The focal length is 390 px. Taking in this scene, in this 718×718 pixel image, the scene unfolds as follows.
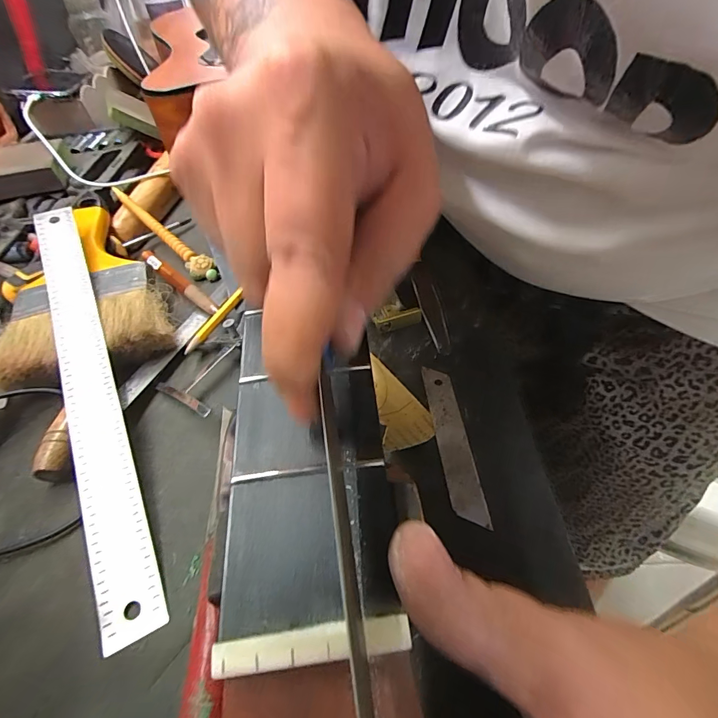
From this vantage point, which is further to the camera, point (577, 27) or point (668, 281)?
point (668, 281)

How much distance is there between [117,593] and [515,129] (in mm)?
291

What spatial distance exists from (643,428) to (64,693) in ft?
1.30

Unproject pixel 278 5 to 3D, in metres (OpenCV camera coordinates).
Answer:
(-0.032, -0.139, 0.154)

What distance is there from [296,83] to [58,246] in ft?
1.02

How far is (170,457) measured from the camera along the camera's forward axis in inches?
9.47

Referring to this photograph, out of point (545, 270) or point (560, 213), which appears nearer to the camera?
point (560, 213)

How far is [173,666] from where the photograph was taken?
172mm

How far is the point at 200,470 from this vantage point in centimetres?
23.3

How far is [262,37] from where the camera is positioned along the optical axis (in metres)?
0.15

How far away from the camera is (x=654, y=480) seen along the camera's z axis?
1.115ft

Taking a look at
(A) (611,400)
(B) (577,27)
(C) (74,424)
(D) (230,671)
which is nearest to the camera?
(D) (230,671)

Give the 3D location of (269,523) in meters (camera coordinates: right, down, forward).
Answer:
(-0.024, 0.044, 0.104)

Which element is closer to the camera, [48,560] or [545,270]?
[48,560]

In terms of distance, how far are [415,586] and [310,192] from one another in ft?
0.30

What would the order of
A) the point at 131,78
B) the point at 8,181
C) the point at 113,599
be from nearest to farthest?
1. the point at 113,599
2. the point at 8,181
3. the point at 131,78

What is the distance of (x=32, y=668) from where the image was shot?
6.89 inches

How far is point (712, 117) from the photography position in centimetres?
11.4

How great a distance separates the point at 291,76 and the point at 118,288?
0.884 ft

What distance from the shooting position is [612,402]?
0.33 meters

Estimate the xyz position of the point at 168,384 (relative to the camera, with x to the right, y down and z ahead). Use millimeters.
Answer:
(-136, 18, 279)

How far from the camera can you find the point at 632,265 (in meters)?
0.23

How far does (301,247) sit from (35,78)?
77.6cm
